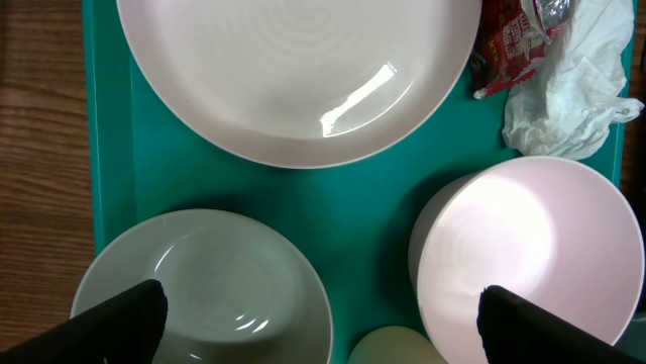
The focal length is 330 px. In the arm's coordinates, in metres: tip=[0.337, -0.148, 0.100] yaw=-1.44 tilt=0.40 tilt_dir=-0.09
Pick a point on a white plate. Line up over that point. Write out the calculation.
White plate: pixel (293, 70)
Spot straight below the gripper: (307, 228)
Error right in the image: about -0.009 m
Error up in the image: about 0.092 m
Image right, in the arm's axes = (cos(yaw), sin(yaw)) = (cos(-1.44), sin(-1.44)) = (0.130, -0.991)
Image up, in the arm's axes = (-sin(yaw), cos(yaw)) = (0.991, 0.130)
Move = error right * image right + error up * image up = -0.009 * (0.130, -0.991) + 0.092 * (0.991, 0.130) = (0.090, 0.021) m
Goal = tip + move = (0.337, -0.148) + (0.090, 0.021) = (0.427, -0.127) m
Distance to move = sqrt(0.090^2 + 0.021^2) = 0.092 m
Lined up before the move (within 0.02 m)? 0.092 >= 0.02, so no
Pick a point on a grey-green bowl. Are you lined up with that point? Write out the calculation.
Grey-green bowl: pixel (202, 293)
Spot straight below the gripper: (307, 228)
Error right in the image: about -0.061 m
Error up in the image: about -0.037 m
Image right, in the arm's axes = (cos(yaw), sin(yaw)) = (cos(-1.44), sin(-1.44)) = (0.130, -0.991)
Image up, in the arm's axes = (-sin(yaw), cos(yaw)) = (0.991, 0.130)
Move = error right * image right + error up * image up = -0.061 * (0.130, -0.991) + (-0.037) * (0.991, 0.130) = (-0.045, 0.056) m
Goal = tip + move = (0.337, -0.148) + (-0.045, 0.056) = (0.292, -0.092) m
Distance to move = sqrt((-0.045)^2 + 0.056^2) = 0.072 m
Lined up (within 0.02 m)? 0.072 >= 0.02, so no
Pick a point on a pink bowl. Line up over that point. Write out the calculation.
Pink bowl: pixel (520, 248)
Spot straight below the gripper: (307, 228)
Error right in the image: about 0.134 m
Error up in the image: about -0.014 m
Image right, in the arm's axes = (cos(yaw), sin(yaw)) = (cos(-1.44), sin(-1.44)) = (0.130, -0.991)
Image up, in the arm's axes = (-sin(yaw), cos(yaw)) = (0.991, 0.130)
Move = error right * image right + error up * image up = 0.134 * (0.130, -0.991) + (-0.014) * (0.991, 0.130) = (0.004, -0.135) m
Goal = tip + move = (0.337, -0.148) + (0.004, -0.135) = (0.341, -0.283) m
Distance to move = sqrt(0.004^2 + (-0.135)^2) = 0.135 m
Lined up before the move (within 0.02 m)? 0.135 >= 0.02, so no
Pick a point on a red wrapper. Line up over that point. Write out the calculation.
Red wrapper: pixel (510, 40)
Spot straight below the gripper: (307, 228)
Error right in the image: about 0.096 m
Error up in the image: about 0.099 m
Image right, in the arm's axes = (cos(yaw), sin(yaw)) = (cos(-1.44), sin(-1.44)) = (0.130, -0.991)
Image up, in the arm's axes = (-sin(yaw), cos(yaw)) = (0.991, 0.130)
Move = error right * image right + error up * image up = 0.096 * (0.130, -0.991) + 0.099 * (0.991, 0.130) = (0.111, -0.082) m
Goal = tip + move = (0.337, -0.148) + (0.111, -0.082) = (0.448, -0.230) m
Distance to move = sqrt(0.111^2 + (-0.082)^2) = 0.138 m
Lined up before the move (within 0.02 m)? 0.138 >= 0.02, so no
